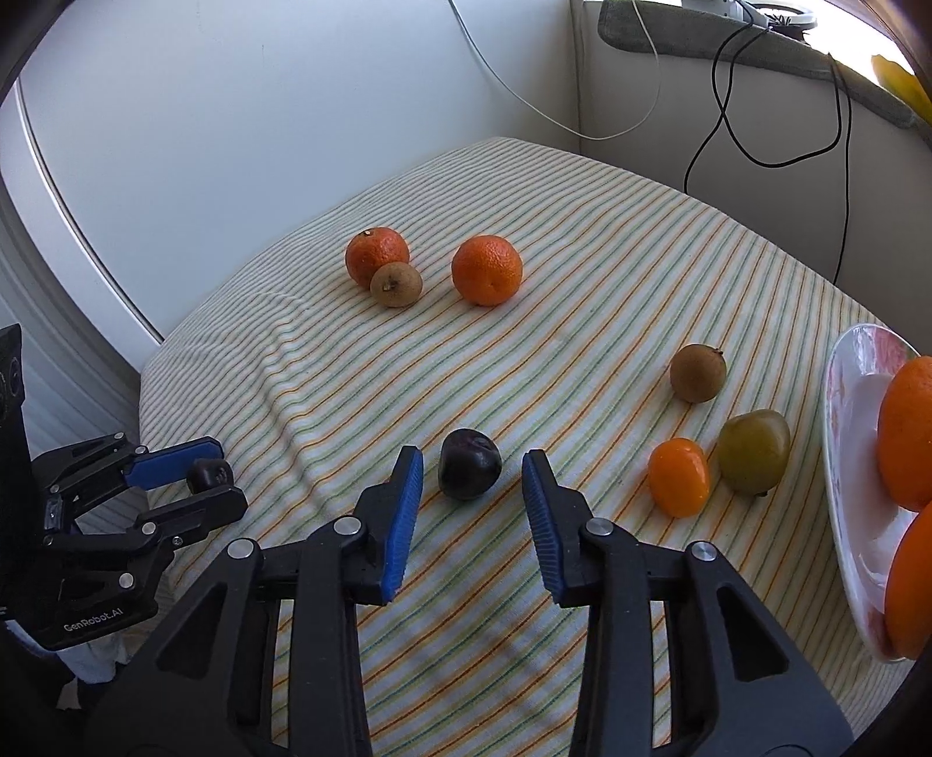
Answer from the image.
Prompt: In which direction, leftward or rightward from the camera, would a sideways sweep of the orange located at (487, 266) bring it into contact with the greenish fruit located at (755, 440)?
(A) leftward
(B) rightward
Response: (B)

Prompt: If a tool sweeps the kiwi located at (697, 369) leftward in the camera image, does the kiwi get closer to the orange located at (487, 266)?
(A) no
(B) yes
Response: (B)

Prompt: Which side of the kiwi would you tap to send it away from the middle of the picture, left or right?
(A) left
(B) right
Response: (A)

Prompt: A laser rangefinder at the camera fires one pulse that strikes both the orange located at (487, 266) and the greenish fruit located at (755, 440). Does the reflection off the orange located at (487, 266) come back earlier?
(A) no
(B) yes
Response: (A)

